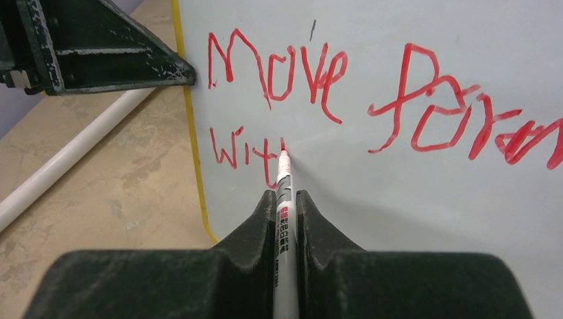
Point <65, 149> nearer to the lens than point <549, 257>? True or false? false
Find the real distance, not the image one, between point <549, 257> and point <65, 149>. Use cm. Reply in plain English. Just about 53.0 cm.
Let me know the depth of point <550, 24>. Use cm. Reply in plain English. It's roughly 11.7 cm from the lens.
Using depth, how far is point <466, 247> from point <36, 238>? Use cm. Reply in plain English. I'd say 48.0 cm.
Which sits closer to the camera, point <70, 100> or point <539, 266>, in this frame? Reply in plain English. It's point <539, 266>.
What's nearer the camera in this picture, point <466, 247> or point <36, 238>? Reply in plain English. point <466, 247>
